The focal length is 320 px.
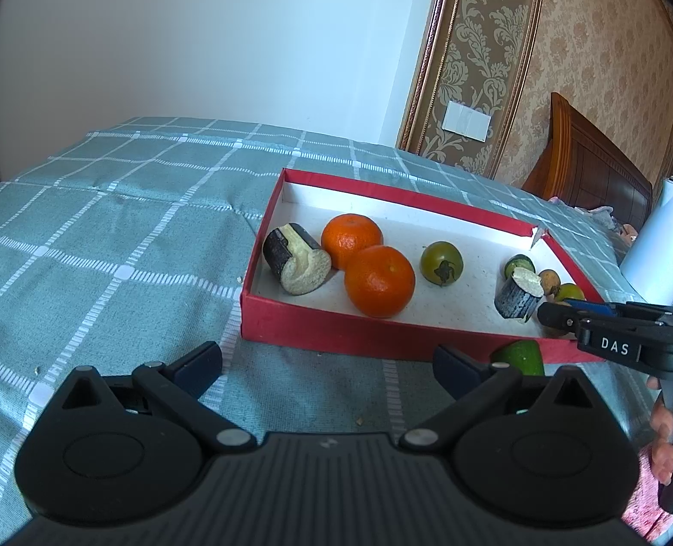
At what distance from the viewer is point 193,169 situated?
336 mm

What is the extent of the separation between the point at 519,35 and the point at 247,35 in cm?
80.5

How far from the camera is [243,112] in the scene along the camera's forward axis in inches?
28.62

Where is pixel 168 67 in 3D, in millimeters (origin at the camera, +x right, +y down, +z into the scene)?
(-414, -511, 592)

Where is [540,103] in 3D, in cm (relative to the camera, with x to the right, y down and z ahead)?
(76.5, -62.4, 88.6)

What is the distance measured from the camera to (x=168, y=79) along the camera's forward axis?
0.61 meters

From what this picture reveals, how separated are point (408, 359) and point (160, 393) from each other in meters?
0.14

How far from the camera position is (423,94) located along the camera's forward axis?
723 mm

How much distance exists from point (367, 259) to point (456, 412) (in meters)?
0.13

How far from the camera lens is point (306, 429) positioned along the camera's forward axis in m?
0.13

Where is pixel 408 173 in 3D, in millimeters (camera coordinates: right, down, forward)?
(117, -161, 494)

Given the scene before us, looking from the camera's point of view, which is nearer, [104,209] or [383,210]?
[104,209]

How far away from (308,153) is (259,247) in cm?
31.5

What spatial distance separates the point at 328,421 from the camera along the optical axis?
139mm

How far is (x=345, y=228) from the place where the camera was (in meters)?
0.22

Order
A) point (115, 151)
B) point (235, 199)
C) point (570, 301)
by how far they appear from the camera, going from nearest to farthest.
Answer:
point (570, 301), point (235, 199), point (115, 151)

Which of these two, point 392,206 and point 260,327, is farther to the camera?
point 392,206

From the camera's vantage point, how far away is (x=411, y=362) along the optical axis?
0.18 meters

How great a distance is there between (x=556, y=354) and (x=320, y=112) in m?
0.80

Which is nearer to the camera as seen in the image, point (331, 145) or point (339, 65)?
point (331, 145)

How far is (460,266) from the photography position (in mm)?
232

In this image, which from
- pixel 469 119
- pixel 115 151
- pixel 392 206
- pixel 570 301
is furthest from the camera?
pixel 469 119

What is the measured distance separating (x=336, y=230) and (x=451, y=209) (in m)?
0.17
